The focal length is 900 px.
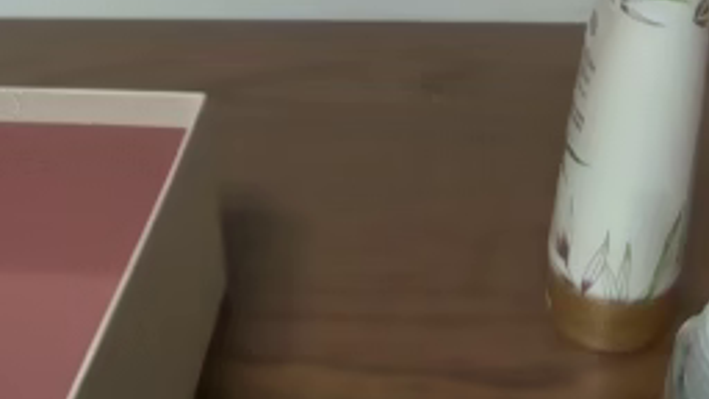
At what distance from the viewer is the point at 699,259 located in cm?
39.4

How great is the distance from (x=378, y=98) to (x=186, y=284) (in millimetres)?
235

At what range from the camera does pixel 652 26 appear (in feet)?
0.904

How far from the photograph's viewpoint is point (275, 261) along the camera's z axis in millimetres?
398

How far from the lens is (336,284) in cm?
38.5

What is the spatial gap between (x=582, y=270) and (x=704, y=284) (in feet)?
0.266

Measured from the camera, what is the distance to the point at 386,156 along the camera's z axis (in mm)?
466

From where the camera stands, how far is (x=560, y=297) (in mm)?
349

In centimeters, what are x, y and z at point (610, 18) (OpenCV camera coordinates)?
(8.1, -5.8, 28.6)

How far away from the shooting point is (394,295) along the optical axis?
0.377m

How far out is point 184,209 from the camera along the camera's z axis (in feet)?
1.000

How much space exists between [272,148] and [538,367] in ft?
0.640

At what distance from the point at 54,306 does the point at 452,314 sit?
16.3 cm

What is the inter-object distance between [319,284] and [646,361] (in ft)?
0.436

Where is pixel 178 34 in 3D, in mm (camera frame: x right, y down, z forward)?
(-118, -111, 596)

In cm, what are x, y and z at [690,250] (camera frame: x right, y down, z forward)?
(14.7, 2.2, 40.0)

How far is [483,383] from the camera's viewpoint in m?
0.337
